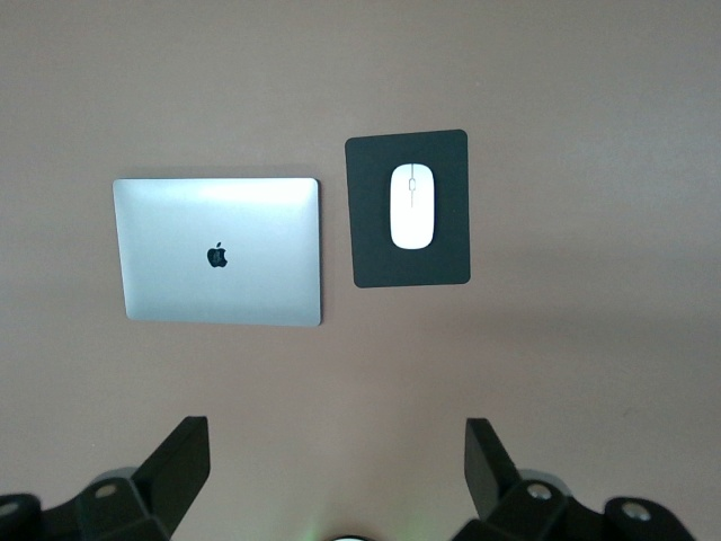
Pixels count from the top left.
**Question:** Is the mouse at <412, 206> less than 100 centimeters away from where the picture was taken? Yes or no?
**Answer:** yes

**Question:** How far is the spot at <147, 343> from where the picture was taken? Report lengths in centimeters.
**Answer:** Around 68.4 centimeters.

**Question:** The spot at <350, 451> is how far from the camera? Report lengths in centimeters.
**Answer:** The camera is 68.5 centimeters from the spot at <350, 451>.

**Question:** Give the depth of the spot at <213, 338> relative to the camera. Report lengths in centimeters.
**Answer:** About 67.1 centimeters.

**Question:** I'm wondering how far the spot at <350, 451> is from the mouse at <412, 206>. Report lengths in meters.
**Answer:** 0.391 meters

